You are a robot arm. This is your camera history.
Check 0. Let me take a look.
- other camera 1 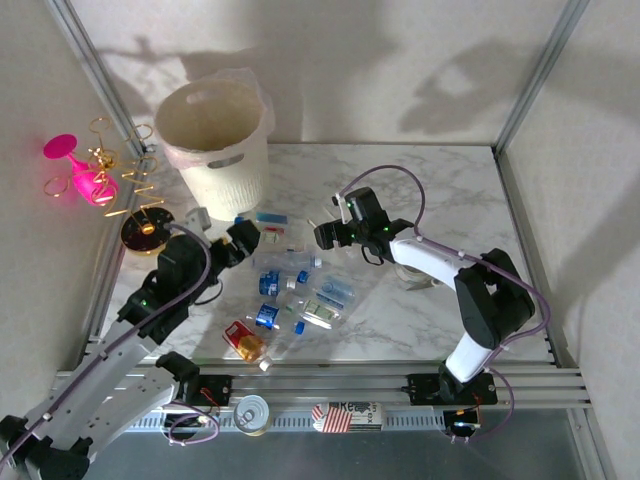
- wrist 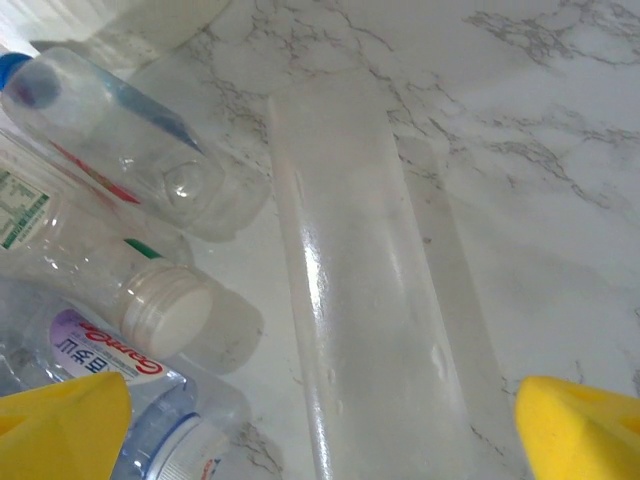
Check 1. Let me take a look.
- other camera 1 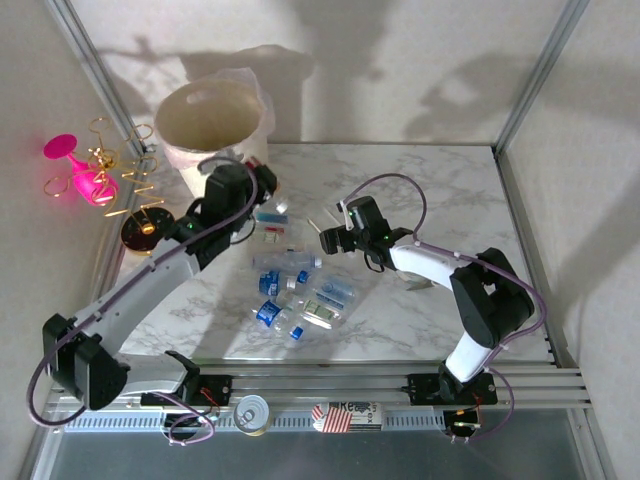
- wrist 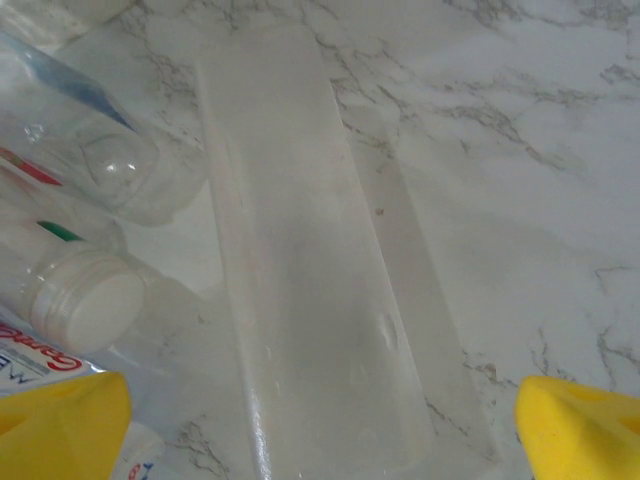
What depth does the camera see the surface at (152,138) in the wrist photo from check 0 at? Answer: In camera coordinates, the surface at (152,138) in the wrist photo from check 0 has a depth of 19.4 cm.
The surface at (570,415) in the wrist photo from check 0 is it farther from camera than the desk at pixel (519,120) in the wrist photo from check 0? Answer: No
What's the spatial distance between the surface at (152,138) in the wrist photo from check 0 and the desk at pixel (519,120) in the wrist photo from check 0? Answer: distance from the surface at (152,138) in the wrist photo from check 0 to the desk at pixel (519,120) in the wrist photo from check 0 is roughly 19.5 cm
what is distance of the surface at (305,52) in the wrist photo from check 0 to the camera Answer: The surface at (305,52) in the wrist photo from check 0 sits 25.6 cm from the camera.
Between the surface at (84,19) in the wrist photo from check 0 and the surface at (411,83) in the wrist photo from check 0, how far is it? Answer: The surface at (84,19) in the wrist photo from check 0 lies at a distance from the surface at (411,83) in the wrist photo from check 0 of about 19.9 cm.
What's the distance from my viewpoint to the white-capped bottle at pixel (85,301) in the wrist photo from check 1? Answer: Looking through the camera, the white-capped bottle at pixel (85,301) in the wrist photo from check 1 is about 14.6 cm away.
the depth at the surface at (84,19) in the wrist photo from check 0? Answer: From where the picture was taken, the surface at (84,19) in the wrist photo from check 0 is about 23.3 cm away.
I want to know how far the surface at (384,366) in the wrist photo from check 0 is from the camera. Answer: Looking through the camera, the surface at (384,366) in the wrist photo from check 0 is about 13.3 cm away.
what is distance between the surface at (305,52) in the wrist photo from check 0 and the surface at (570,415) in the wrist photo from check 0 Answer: Straight-line distance, the surface at (305,52) in the wrist photo from check 0 to the surface at (570,415) in the wrist photo from check 0: 24.7 cm.
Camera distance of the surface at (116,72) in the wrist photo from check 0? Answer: Seen from the camera, the surface at (116,72) in the wrist photo from check 0 lies at a depth of 27.3 cm.
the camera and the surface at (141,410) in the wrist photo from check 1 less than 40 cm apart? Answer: Yes
